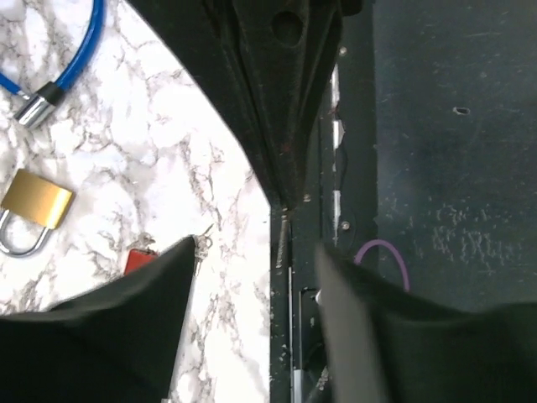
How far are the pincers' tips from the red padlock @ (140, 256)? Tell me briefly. Around 296 mm to the red padlock @ (140, 256).
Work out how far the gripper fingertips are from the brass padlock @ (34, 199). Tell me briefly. Approximately 361 mm.
